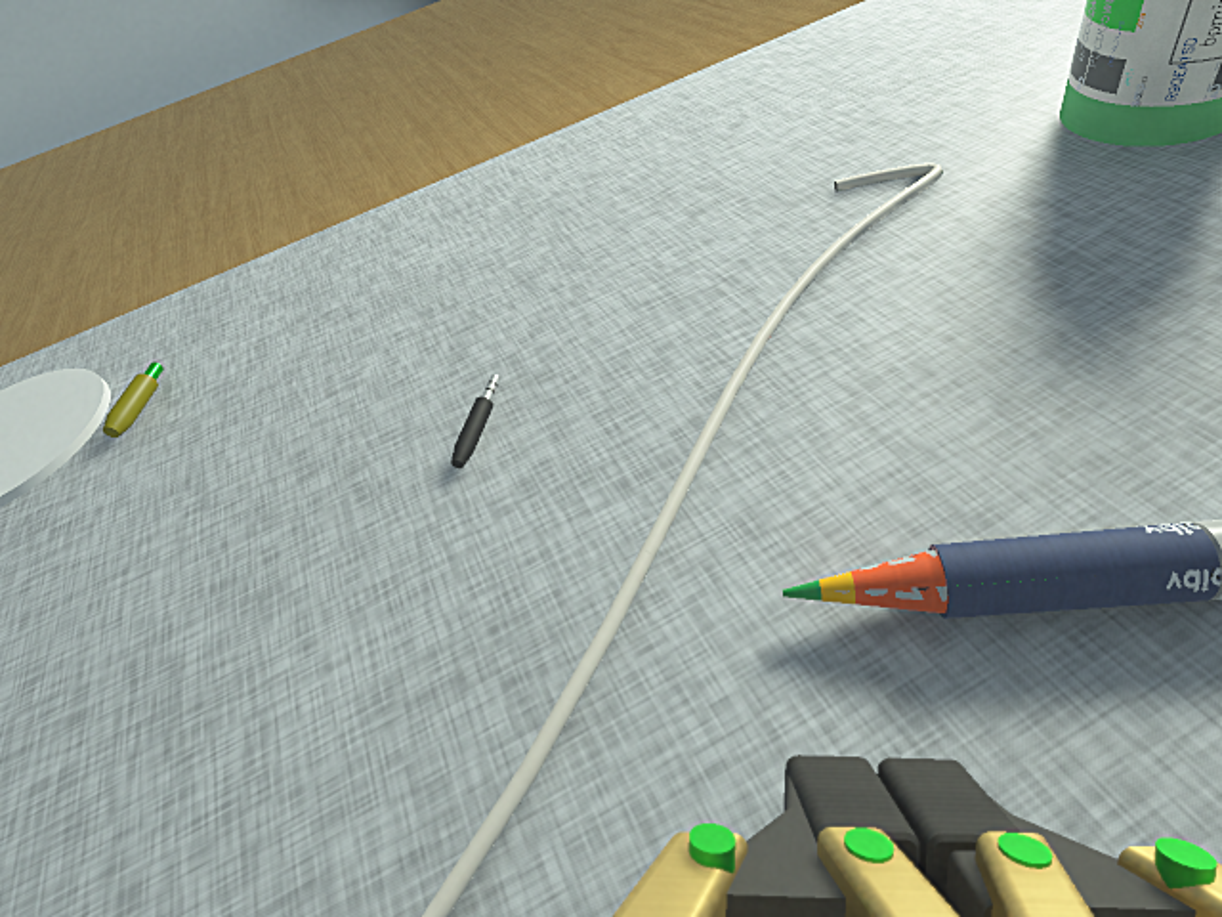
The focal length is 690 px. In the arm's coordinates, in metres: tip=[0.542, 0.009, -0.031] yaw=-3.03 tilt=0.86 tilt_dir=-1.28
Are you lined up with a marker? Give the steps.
Marker: at (1041, 574)
Going straight down, the gripper lands at: (854, 907)
Offset right in the image ≈ 0.049 m
Offset up in the image ≈ 0.056 m
Image right, in the arm's axes = (cos(yaw), sin(yaw)) = (cos(-3.03), sin(-3.03)) = (-0.994, -0.111)
Image up, in the arm's axes = (-sin(yaw), cos(yaw)) = (0.111, -0.994)
Move = offset right × image right + offset up × image up = 0.049 × (-0.994, -0.111) + 0.056 × (0.111, -0.994) = (-0.042, -0.061) m
Target = tip + move = (0.542, 0.009) + (-0.042, -0.061) = (0.500, -0.052) m
Distance to move = √((-0.042)² + (-0.061)²) = 0.074 m
Lined up (within 0.02 m)? 0.074 ≥ 0.02, so no
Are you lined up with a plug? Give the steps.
Plug: at (474, 425)
Going straight down, the gripper lands at: (854, 907)
Offset right in the image ≈ -0.095 m
Offset up in the image ≈ 0.136 m
Image right, in the arm's axes = (cos(yaw), sin(yaw)) = (cos(-3.03), sin(-3.03)) = (-0.994, -0.111)
Image up, in the arm's axes = (-sin(yaw), cos(yaw)) = (0.111, -0.994)
Move = offset right × image right + offset up × image up = -0.095 × (-0.994, -0.111) + 0.136 × (0.111, -0.994) = (0.110, -0.125) m
Target = tip + move = (0.542, 0.009) + (0.110, -0.125) = (0.652, -0.116) m
Distance to move = √(0.110² + (-0.125)²) = 0.167 m
Lined up (within 0.02 m)? 0.167 ≥ 0.02, so no
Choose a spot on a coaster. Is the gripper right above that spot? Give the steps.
Coaster: at (46, 425)
Going straight down, the gripper lands at: (854, 907)
Offset right in the image ≈ -0.300 m
Offset up in the image ≈ 0.178 m
Image right, in the arm's axes = (cos(yaw), sin(yaw)) = (cos(-3.03), sin(-3.03)) = (-0.994, -0.111)
Image up, in the arm's axes = (-sin(yaw), cos(yaw)) = (0.111, -0.994)
Move = offset right × image right + offset up × image up = -0.300 × (-0.994, -0.111) + 0.178 × (0.111, -0.994) = (0.318, -0.144) m
Target = tip + move = (0.542, 0.009) + (0.318, -0.144) = (0.860, -0.135) m
Distance to move = √(0.318² + (-0.144)²) = 0.349 m
Lined up (within 0.02 m)? 0.349 ≥ 0.02, so no
